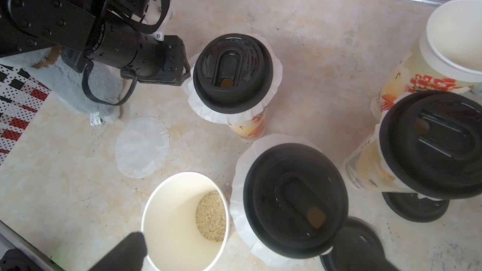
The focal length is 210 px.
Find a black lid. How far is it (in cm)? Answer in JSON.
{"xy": [296, 196], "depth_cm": 16.9}
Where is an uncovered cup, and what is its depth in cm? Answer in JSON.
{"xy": [178, 258], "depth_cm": 21.0}
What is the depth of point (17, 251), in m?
0.382
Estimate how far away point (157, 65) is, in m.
0.305
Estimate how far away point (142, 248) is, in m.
0.095
